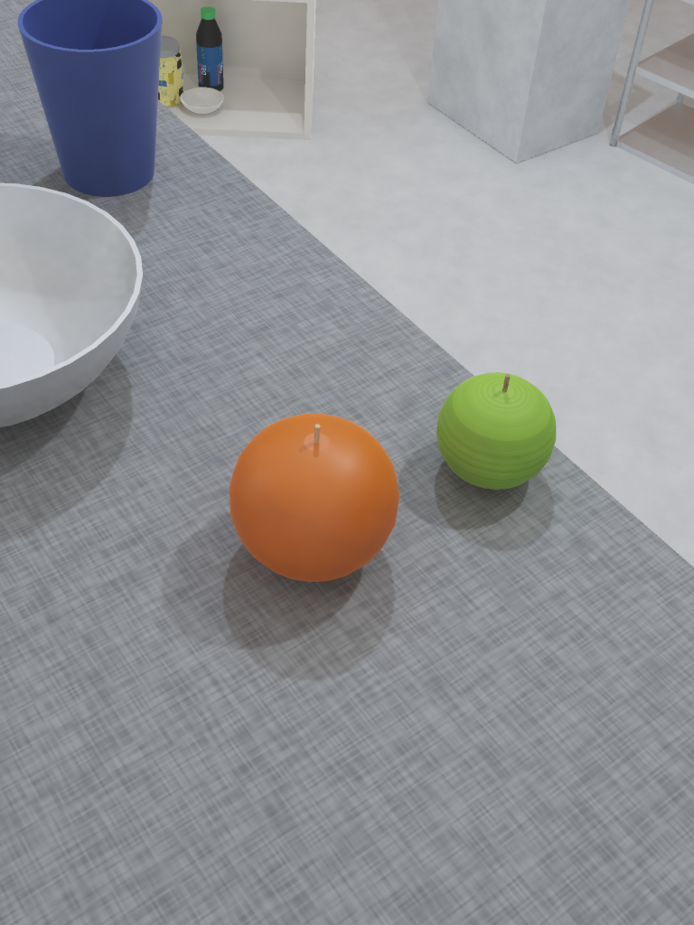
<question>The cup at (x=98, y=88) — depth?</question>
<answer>~68.1 centimetres</answer>
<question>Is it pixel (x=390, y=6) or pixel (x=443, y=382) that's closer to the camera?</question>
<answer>Pixel (x=443, y=382)</answer>
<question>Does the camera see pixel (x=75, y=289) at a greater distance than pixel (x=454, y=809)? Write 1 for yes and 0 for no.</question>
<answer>1</answer>
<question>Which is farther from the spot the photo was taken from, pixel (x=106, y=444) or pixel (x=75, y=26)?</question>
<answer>Pixel (x=75, y=26)</answer>
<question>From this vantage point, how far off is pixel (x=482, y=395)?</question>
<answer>~54.6 centimetres</answer>
